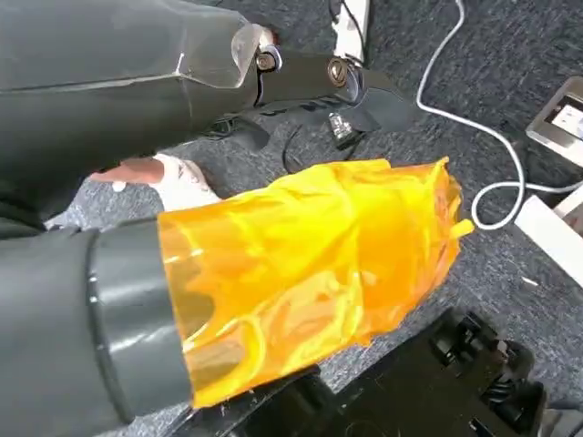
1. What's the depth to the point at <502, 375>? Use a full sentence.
The camera's distance to the point at <502, 375> comes out to 23.5cm.
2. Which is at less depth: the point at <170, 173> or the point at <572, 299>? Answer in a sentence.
Comparing the point at <170, 173> with the point at <572, 299>, the nearer to the camera is the point at <572, 299>.
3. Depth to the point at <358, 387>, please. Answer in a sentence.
From where the picture was taken, the point at <358, 387> is about 18.9cm away.
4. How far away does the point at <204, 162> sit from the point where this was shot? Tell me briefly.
The camera is separated from the point at <204, 162> by 90.5cm.
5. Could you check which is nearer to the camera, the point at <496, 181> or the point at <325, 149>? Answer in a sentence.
Of the point at <496, 181> and the point at <325, 149>, the lower depth value goes to the point at <496, 181>.
